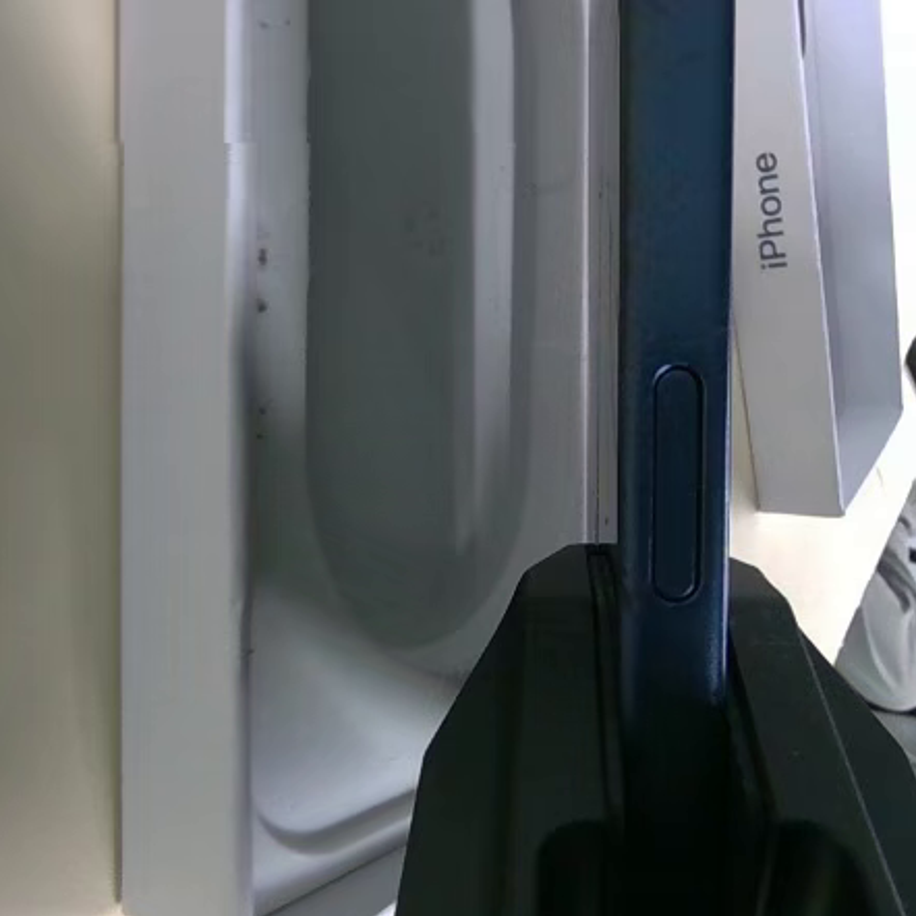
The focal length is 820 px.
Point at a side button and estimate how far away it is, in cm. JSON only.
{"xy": [678, 479], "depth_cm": 6.4}
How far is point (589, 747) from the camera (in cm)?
6.2
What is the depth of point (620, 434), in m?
0.065
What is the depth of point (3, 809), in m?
0.084
